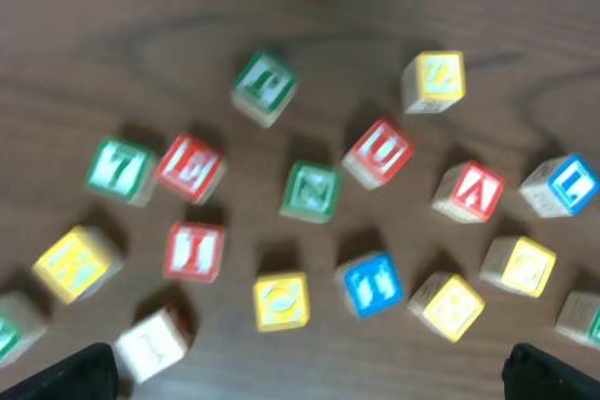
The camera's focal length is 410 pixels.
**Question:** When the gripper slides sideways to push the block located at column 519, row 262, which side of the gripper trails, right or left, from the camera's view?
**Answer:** left

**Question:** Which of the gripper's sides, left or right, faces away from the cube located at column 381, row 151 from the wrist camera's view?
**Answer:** left

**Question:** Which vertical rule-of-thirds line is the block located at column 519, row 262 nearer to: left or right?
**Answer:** right

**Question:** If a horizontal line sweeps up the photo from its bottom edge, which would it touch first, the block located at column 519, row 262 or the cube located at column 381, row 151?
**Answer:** the block

